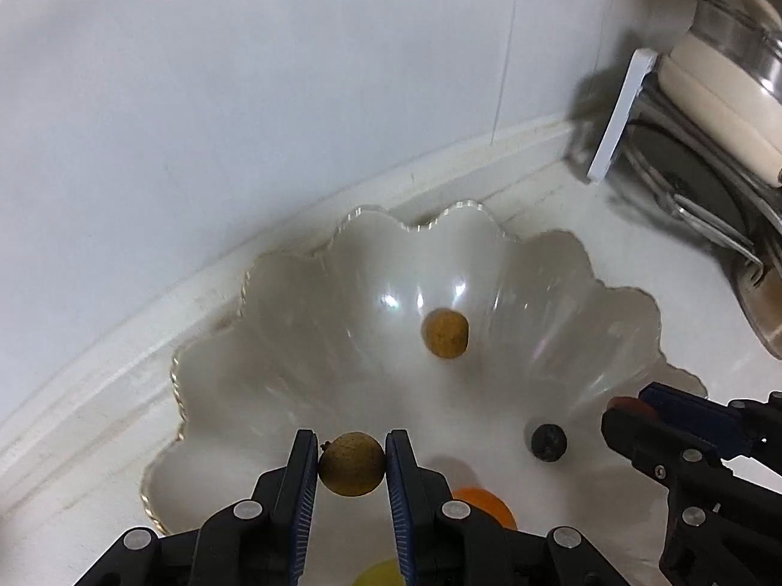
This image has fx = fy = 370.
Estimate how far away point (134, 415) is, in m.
0.22
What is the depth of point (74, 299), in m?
0.15
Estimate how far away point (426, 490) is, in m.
0.09
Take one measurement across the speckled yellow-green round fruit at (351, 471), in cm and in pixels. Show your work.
Physical span ≈ 2.2 cm
Edges: (351, 432), (351, 496)
Apparent span = 496 - 432 = 64 px
